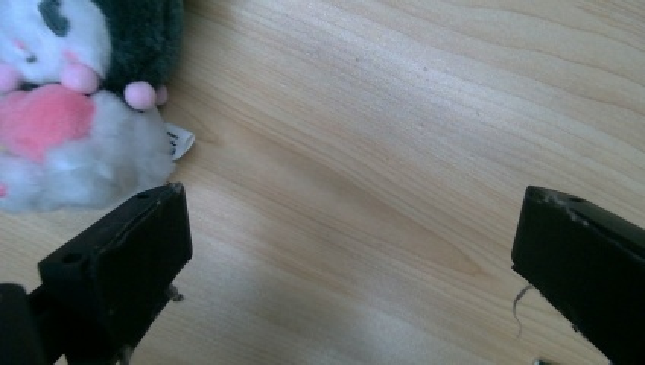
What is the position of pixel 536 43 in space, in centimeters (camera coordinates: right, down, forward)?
(10.5, -6.8, 16.0)

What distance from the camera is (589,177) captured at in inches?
6.49

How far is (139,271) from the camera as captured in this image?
0.065 m

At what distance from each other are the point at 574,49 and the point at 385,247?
13.4 cm

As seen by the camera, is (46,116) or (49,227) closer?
(46,116)

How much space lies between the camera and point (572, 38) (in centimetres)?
16.1

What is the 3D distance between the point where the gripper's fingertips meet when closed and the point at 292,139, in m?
0.056

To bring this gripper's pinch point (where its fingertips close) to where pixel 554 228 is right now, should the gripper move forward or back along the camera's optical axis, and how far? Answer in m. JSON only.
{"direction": "back", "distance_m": 0.039}

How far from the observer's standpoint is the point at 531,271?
7.9cm

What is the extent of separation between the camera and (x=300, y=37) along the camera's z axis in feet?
0.504

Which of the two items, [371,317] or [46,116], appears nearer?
[46,116]

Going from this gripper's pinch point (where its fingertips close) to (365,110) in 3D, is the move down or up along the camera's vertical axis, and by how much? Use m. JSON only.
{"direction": "up", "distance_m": 0.041}

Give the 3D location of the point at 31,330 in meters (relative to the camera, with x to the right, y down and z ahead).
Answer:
(-0.044, 0.022, 0.049)

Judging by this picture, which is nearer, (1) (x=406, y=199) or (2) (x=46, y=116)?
(2) (x=46, y=116)

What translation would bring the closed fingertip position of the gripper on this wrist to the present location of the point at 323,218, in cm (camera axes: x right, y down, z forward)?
(-0.8, 1.1, 4.6)

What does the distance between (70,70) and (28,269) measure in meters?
0.105

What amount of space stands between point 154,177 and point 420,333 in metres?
0.142

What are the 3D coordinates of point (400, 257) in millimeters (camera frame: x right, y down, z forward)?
(39, 37, 161)

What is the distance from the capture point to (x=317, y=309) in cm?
16.0

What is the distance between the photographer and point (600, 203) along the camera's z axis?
16.6cm

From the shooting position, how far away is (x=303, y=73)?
0.155 meters

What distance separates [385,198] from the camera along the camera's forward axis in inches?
6.28

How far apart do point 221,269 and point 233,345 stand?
3.8cm

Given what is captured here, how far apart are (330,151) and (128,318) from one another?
11.1 centimetres

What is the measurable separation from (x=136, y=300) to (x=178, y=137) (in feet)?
0.315
